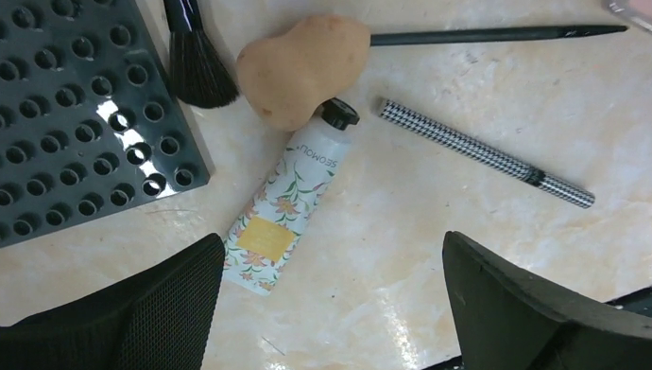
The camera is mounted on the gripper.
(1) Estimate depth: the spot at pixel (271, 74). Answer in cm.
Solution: 15.5cm.
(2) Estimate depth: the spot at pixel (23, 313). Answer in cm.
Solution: 22.3cm.
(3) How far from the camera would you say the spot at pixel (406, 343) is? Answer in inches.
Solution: I'd estimate 10.0in.
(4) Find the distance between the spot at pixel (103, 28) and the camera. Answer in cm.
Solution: About 16.8cm from the camera.
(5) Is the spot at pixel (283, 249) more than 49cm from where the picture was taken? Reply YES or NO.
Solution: NO.
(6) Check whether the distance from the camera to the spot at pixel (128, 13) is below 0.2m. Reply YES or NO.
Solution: YES.
